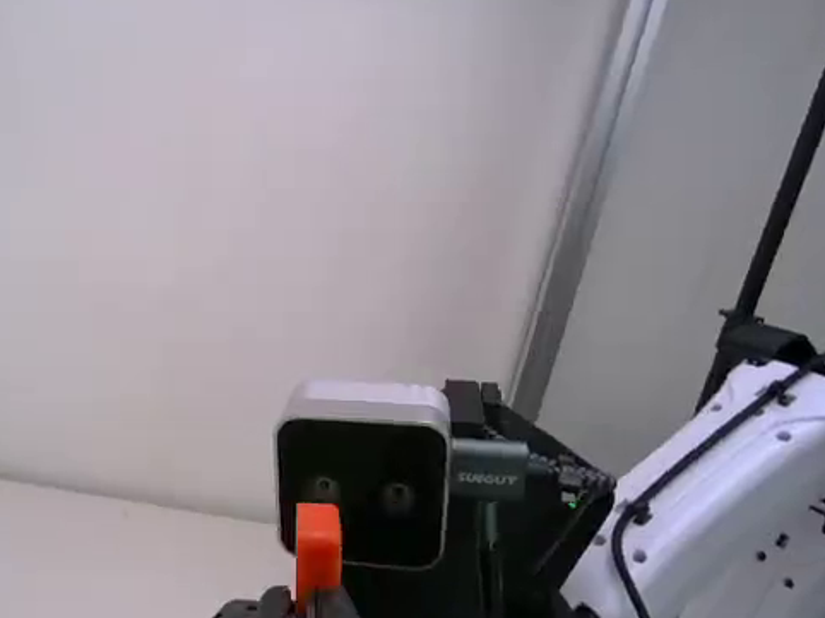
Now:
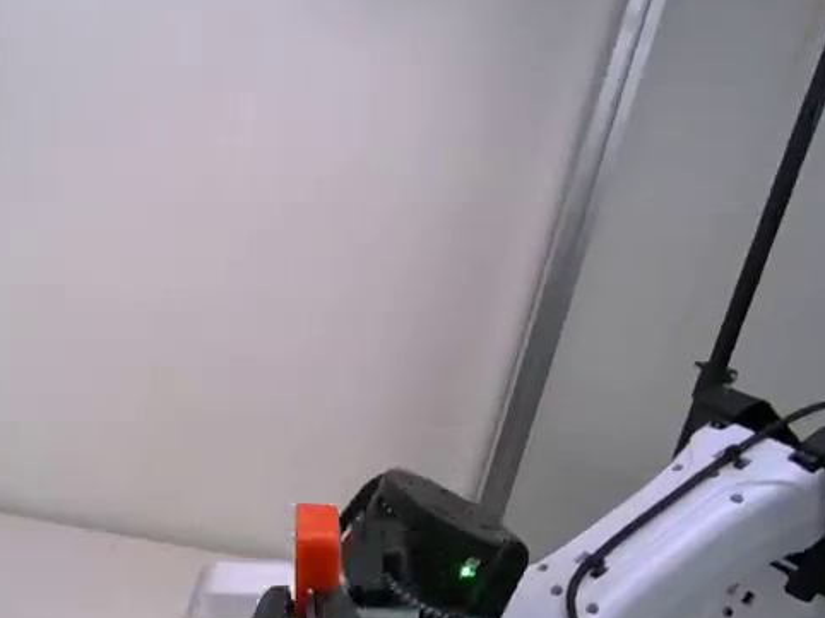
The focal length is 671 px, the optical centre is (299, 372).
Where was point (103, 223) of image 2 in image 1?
[107, 185]
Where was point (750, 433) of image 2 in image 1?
[793, 369]
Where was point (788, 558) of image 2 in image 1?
[824, 501]
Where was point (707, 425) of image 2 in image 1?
[744, 363]
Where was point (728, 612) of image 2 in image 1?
[761, 556]
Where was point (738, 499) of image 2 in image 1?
[785, 436]
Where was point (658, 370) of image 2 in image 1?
[677, 327]
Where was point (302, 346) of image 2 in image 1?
[312, 308]
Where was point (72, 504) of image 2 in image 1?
[83, 472]
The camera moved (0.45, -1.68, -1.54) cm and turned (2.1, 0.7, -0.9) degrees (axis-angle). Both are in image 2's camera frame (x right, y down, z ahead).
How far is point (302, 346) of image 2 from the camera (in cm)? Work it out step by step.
In image 1: (312, 308)
Lens distortion: small
Corrected for the turn = (312, 308) rotated by (-2.1, -0.7, 0.9) degrees = (305, 333)
Disparity in y = 333 - 346 = -13 px
Pixels from centre = 333 - 372 = -39 px
Depth = (focal length * move down - pixels from centre * move ahead) / disparity = (671 * (-1.68) - (-39) * (-1.54)) / (-13) = (-1127.28 - 60.06) / (-13) = -1187.34 / (-13) = 91.3 cm
